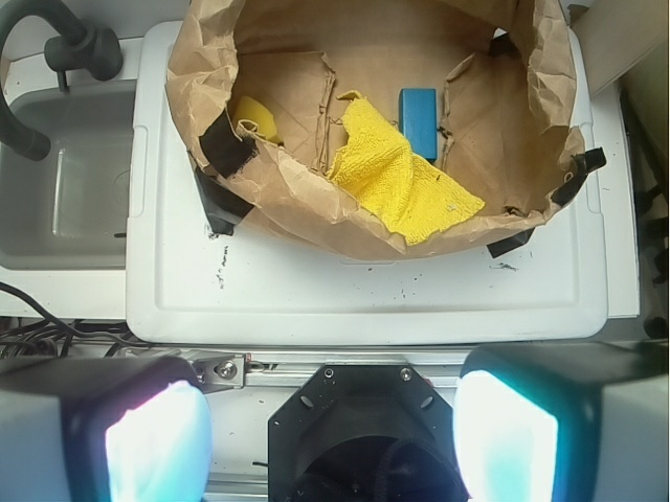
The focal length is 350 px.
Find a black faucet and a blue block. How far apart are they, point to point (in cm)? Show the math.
Black faucet: pixel (63, 48), depth ~ 28.3 cm
Blue block: pixel (419, 121), depth ~ 28.4 cm
Gap across the image ~ 32.2 cm
Depth gap = 28.4 - 28.3 = 0.1 cm
Straight-line distance = sqrt(gap across the image**2 + depth gap**2) = sqrt(32.2**2 + 0.1**2) = 32.2 cm
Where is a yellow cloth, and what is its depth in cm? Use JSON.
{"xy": [397, 177], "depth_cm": 25.8}
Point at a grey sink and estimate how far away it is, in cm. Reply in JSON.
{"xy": [63, 177], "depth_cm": 34.8}
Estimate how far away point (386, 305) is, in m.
0.284
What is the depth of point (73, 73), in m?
0.324
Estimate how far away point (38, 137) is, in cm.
24.8
